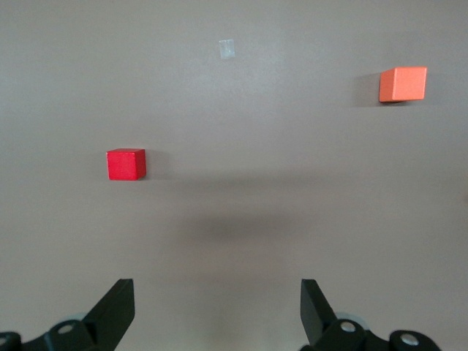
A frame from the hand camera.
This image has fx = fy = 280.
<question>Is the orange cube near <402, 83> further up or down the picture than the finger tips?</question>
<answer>In the picture, the orange cube near <402, 83> appears further up.</answer>
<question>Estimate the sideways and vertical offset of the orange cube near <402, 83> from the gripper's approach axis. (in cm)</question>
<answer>It's 26.7 cm right and 18.5 cm up.</answer>
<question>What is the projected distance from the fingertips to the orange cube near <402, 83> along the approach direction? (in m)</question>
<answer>0.288 m along the approach axis.</answer>
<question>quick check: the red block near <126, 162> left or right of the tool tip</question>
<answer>Left, judging by the image.</answer>
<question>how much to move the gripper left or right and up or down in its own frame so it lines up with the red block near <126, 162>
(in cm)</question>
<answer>The gripper should go 17.2 cm left and 6.2 cm up.</answer>
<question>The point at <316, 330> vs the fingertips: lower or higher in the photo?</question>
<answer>The point at <316, 330> is lower in the photo.</answer>
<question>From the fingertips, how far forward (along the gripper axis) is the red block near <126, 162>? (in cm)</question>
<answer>About 30.7 cm, forward only.</answer>
